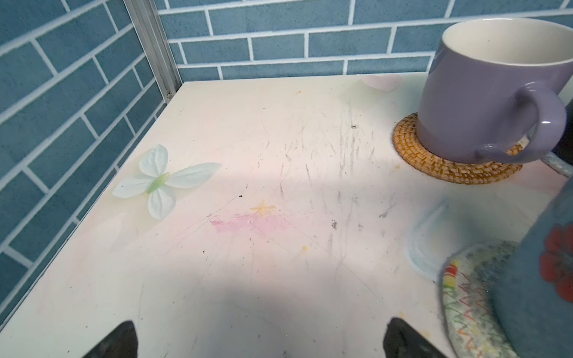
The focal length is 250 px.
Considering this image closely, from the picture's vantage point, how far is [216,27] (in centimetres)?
40.6

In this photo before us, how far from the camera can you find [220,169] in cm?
27.8

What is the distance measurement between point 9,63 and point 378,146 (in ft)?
1.246

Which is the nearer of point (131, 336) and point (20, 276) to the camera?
point (131, 336)

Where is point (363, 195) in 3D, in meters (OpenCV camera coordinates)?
(0.070, 0.015, 0.245)

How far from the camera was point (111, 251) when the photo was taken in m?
0.215

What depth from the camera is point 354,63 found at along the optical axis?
1.382 feet

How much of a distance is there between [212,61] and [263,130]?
214mm

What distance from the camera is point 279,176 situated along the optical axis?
267mm

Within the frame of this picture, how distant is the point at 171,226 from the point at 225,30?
1.057 feet

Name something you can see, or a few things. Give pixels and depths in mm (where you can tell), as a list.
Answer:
- woven tan coaster [454,168]: 253 mm
- blue cup [570,289]

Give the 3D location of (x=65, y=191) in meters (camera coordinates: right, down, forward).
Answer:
(-0.268, 0.013, 0.278)

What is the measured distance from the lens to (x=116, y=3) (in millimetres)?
341

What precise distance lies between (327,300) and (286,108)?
0.241 m

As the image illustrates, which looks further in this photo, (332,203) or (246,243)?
(332,203)

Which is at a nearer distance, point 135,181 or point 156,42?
point 135,181

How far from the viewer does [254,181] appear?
10.35 inches

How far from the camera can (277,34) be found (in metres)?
0.402
